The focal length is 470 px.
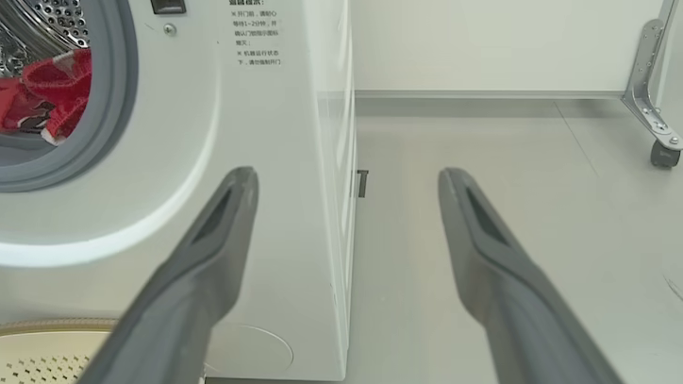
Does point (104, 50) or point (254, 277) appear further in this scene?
point (254, 277)

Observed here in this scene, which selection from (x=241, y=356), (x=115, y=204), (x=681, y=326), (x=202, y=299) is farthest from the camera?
(x=681, y=326)

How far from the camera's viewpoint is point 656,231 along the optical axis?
70.8cm

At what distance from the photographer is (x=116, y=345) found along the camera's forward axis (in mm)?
64

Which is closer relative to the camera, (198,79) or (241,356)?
(198,79)

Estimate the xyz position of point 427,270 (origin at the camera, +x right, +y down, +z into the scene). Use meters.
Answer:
(0.120, 0.108, 0.668)

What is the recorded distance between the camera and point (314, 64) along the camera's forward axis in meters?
0.29

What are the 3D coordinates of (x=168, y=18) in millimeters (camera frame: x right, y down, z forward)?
(-109, -109, 280)

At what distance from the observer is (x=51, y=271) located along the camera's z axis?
1.375 feet

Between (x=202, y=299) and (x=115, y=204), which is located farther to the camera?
(x=115, y=204)

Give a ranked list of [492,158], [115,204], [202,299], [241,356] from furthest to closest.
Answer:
1. [492,158]
2. [241,356]
3. [115,204]
4. [202,299]

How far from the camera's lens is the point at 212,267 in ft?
0.26

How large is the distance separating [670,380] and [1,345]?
0.70m

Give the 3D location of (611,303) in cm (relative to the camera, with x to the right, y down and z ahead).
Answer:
(34.5, 14.1, 61.7)

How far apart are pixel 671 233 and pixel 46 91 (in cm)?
82.1

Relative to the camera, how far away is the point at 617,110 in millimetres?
969

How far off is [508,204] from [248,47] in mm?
600

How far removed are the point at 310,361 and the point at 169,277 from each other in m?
0.45

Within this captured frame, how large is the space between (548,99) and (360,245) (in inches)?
23.11

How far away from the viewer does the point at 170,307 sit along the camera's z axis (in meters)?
0.07

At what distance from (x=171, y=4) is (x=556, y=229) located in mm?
642

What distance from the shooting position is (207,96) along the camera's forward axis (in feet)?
1.01

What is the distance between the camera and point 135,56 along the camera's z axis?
0.30 m
